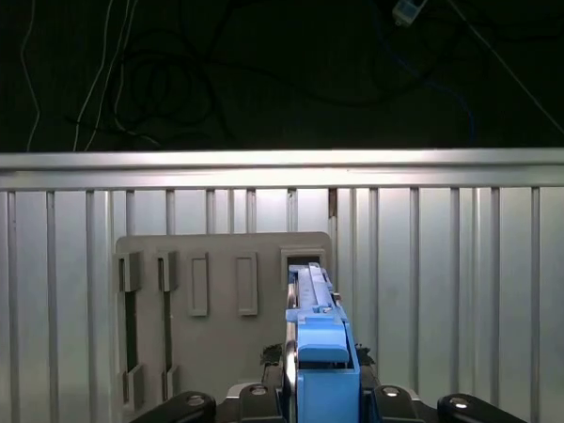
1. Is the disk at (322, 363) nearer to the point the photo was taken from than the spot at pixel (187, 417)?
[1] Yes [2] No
2
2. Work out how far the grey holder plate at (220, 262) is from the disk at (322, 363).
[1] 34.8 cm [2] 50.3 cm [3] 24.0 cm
3
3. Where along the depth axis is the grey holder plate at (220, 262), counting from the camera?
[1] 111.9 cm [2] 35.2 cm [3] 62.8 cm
2
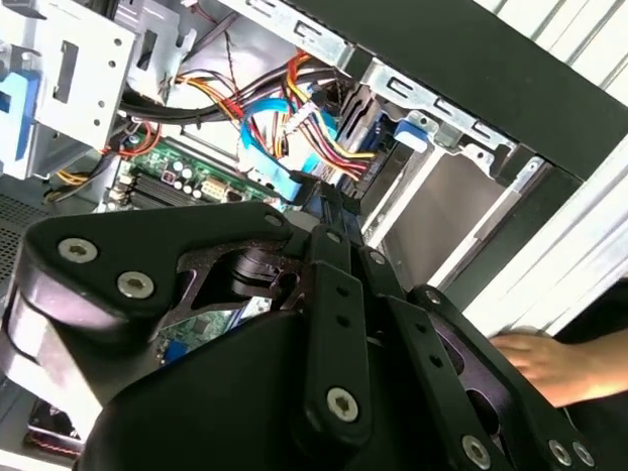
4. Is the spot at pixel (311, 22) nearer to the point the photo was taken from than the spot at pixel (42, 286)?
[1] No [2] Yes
1
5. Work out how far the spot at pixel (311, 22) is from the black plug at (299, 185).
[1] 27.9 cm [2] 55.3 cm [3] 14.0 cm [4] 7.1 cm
4
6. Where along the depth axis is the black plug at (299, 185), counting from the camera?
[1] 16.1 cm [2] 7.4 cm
1
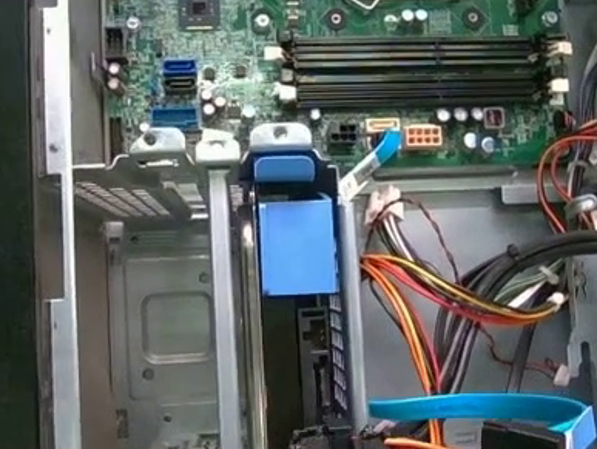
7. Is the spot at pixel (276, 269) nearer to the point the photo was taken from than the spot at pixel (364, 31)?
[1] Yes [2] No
1
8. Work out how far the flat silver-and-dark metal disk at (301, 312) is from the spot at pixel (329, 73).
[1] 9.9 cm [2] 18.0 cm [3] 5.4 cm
2
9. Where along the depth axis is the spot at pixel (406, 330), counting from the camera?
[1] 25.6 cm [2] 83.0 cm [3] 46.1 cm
1
